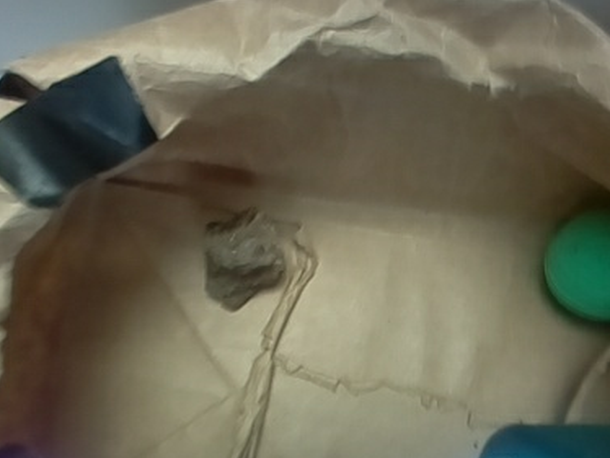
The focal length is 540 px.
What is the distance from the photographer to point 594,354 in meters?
0.207

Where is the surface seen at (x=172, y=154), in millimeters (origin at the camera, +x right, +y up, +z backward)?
(-52, 30, -212)

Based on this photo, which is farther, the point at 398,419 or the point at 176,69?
the point at 398,419

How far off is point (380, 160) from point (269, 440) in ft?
0.368

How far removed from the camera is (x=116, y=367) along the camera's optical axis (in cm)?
20.2

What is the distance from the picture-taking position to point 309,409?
0.655 feet

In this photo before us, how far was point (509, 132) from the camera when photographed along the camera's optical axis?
0.178 meters

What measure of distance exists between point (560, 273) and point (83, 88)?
169 millimetres

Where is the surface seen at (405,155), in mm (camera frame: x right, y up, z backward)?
(36, 26, -199)

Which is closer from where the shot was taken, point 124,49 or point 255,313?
point 124,49

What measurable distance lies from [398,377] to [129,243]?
0.119 metres

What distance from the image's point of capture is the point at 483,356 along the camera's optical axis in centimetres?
20.7

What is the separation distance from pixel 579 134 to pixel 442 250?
0.078 m

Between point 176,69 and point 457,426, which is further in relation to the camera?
point 457,426

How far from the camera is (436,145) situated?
194mm

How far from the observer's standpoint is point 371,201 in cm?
22.0

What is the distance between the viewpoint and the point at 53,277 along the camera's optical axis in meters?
0.209

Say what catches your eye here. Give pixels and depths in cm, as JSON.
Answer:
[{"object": "rock", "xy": [243, 253], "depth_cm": 18.6}, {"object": "ball", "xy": [607, 263], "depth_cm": 19.0}, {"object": "paper bag", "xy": [400, 74], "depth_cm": 14.5}]
